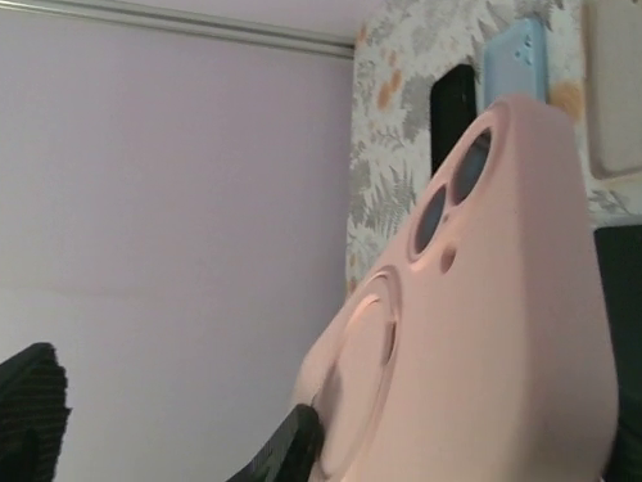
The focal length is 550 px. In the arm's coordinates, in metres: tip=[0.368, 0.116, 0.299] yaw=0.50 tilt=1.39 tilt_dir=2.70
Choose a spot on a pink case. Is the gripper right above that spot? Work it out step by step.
Pink case: at (457, 373)
Spot straight below the gripper: (401, 379)
Offset right in the image ~ 0.021 m
Offset up in the image ~ -0.001 m
Image right, in the arm's axes = (cos(yaw), sin(yaw)) = (cos(0.50), sin(0.50)) = (0.878, 0.479)
Image up, in the arm's axes = (-sin(yaw), cos(yaw)) = (-0.479, 0.878)
Move = offset right * image right + offset up * image up = 0.021 * (0.878, 0.479) + (-0.001) * (-0.479, 0.878) = (0.019, 0.009) m
Goal = tip + move = (0.368, 0.116) + (0.019, 0.009) = (0.387, 0.125) m
Distance to move = sqrt(0.019**2 + 0.009**2) = 0.021 m
Lined up (within 0.02 m)? 0.021 >= 0.02, so no
